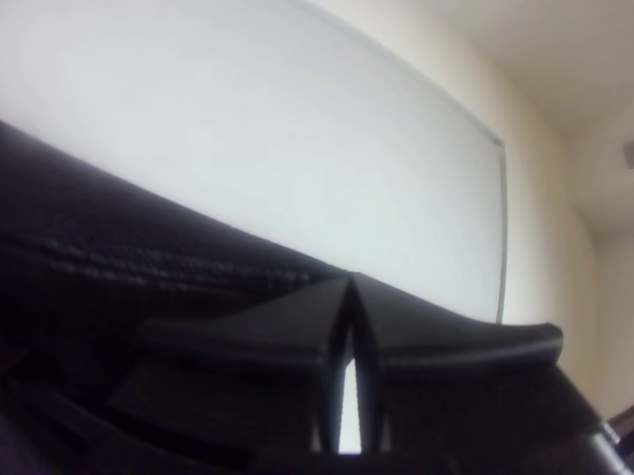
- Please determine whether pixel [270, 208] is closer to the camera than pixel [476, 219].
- Yes
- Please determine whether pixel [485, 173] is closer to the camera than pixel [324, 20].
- No
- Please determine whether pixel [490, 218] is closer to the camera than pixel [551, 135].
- Yes
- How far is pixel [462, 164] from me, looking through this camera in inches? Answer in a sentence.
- Along the camera's viewing axis, pixel [462, 164] is 24.0 inches out.
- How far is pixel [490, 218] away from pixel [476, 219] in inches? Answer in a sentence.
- Pixel [490, 218] and pixel [476, 219] are 2.6 inches apart.
